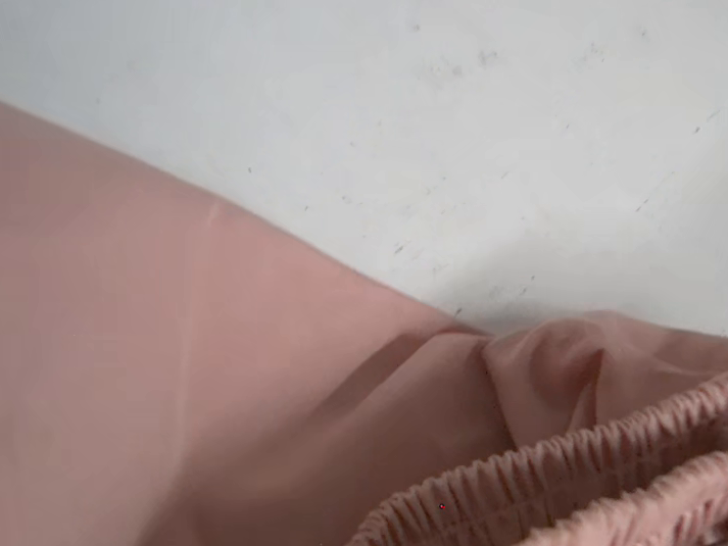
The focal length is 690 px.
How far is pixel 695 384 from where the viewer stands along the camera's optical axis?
14.3 cm

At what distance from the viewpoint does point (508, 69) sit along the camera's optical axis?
279 mm

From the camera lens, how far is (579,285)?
0.23 meters

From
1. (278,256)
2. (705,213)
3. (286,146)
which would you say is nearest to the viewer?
(278,256)

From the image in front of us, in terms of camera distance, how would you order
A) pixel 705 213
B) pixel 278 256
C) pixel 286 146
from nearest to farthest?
pixel 278 256, pixel 286 146, pixel 705 213

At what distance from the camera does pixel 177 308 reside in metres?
0.19

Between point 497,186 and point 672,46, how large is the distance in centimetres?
12.8

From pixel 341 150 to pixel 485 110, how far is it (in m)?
0.06

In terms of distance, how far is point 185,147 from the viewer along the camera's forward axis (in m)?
0.23

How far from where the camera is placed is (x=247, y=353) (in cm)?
18.8

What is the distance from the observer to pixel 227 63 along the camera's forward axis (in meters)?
0.25

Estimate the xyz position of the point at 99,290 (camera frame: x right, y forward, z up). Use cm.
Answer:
(-6.3, 17.8, -0.5)

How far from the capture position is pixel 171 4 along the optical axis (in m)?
0.26

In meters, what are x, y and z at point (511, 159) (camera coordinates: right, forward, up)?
(0.056, 0.257, 0.039)

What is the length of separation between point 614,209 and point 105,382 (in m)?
0.18

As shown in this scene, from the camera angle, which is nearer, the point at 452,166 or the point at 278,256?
the point at 278,256

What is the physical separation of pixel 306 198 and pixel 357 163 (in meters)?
0.02

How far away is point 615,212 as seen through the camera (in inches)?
10.01

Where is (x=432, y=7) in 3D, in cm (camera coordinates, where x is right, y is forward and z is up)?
(3.0, 28.7, 9.9)

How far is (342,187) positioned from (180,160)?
0.05m

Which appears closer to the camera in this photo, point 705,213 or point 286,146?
point 286,146

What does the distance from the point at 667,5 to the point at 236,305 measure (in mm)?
253

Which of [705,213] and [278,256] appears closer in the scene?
[278,256]
